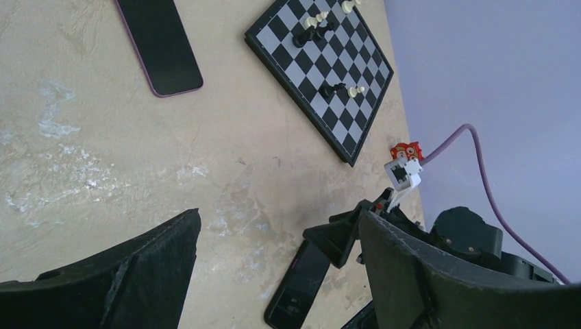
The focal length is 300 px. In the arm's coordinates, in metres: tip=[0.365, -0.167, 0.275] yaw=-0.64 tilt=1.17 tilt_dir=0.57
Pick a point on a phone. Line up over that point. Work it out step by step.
Phone: pixel (152, 20)
Going straight down, the gripper lands at: (141, 219)
Error right in the image: about -0.016 m, after correcting for the viewing angle (in raw pixels, the point is right of the landing spot)
Error up in the image: about 0.245 m
Image right, in the arm's axes = (cos(yaw), sin(yaw)) = (cos(-0.64), sin(-0.64)) = (0.802, -0.597)
Image up, in the arm's axes = (-sin(yaw), cos(yaw)) = (0.597, 0.802)
Move = error right * image right + error up * image up = -0.016 * (0.802, -0.597) + 0.245 * (0.597, 0.802) = (0.133, 0.206) m
New position = tip + move = (0.365, -0.167) + (0.133, 0.206) = (0.498, 0.039) m
Distance to move = sqrt(0.133^2 + 0.206^2) = 0.245 m
Already lined up (within 0.02 m)? 0.245 >= 0.02, so no
